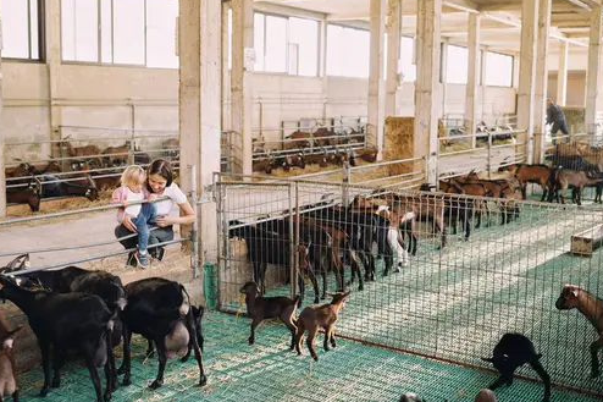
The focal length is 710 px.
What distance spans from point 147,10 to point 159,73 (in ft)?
5.67

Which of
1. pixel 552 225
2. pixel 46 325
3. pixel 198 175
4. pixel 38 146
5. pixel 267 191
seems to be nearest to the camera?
pixel 46 325

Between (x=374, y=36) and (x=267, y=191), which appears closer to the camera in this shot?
(x=267, y=191)

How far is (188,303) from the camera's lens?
5750 mm

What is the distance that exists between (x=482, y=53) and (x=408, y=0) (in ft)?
62.9

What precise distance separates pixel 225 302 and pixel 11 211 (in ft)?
15.3

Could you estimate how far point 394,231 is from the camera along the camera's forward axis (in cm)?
880

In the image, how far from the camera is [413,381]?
5825 millimetres

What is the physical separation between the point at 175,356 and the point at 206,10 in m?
3.65

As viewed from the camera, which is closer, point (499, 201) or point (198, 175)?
point (499, 201)

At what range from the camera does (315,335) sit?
6.36 meters

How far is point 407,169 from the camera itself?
47.5ft

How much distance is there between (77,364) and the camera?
6.07m

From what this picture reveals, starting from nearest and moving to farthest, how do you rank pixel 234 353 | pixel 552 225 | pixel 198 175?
pixel 234 353 → pixel 198 175 → pixel 552 225

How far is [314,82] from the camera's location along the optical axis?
26.1 meters

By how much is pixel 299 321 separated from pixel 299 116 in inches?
772

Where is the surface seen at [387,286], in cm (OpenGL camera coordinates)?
(101, -101, -845)

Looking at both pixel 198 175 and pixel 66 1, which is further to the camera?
pixel 66 1

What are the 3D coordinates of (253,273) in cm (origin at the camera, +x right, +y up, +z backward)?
(-56, -83, -825)

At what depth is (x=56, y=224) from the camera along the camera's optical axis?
9.95 meters

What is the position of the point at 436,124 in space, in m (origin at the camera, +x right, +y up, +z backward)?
(2.59, 1.48, -13.80)

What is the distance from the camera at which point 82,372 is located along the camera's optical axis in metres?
5.94

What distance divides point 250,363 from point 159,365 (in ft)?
2.75
